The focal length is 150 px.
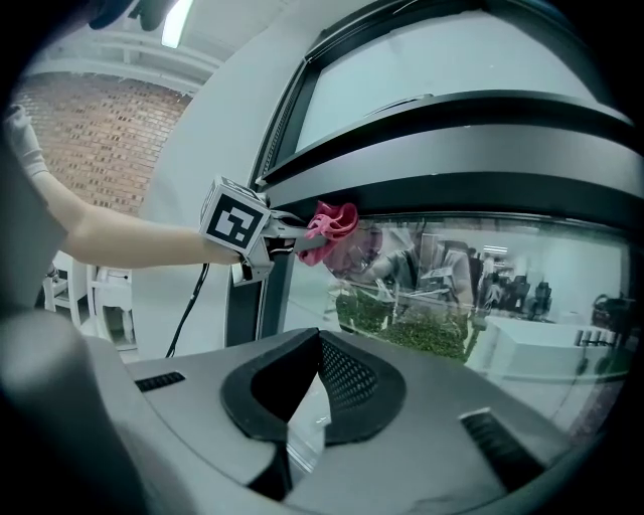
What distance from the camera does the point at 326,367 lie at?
88 mm

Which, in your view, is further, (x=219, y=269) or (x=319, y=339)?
(x=219, y=269)

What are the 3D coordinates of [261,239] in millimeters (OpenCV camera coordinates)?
(-75, -18, 186)

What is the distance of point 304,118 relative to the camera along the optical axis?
1.426 ft

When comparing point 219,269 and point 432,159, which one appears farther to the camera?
point 219,269

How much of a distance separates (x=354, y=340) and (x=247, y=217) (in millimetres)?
157

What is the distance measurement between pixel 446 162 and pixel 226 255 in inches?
10.83

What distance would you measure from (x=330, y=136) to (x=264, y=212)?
15.2 cm

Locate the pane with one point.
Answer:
(503, 282)

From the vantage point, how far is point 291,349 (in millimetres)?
75

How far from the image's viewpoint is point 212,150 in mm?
323

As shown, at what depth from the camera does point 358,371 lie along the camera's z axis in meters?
0.062

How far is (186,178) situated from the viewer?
0.960 ft

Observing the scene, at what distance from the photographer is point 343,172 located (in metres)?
0.182

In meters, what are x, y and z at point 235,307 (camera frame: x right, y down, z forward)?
(-0.249, 0.159, 0.405)

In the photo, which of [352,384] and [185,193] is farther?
[185,193]

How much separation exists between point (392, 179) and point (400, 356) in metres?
0.151

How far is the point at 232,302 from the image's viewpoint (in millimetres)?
399
